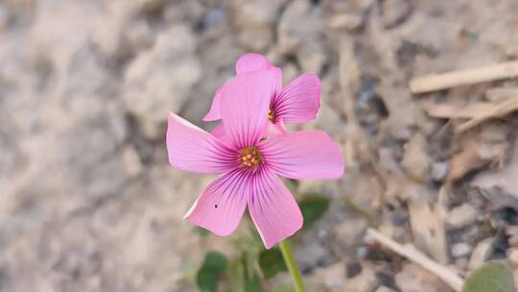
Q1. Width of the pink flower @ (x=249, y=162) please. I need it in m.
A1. 0.023 metres.

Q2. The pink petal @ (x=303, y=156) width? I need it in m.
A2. 0.006 metres.

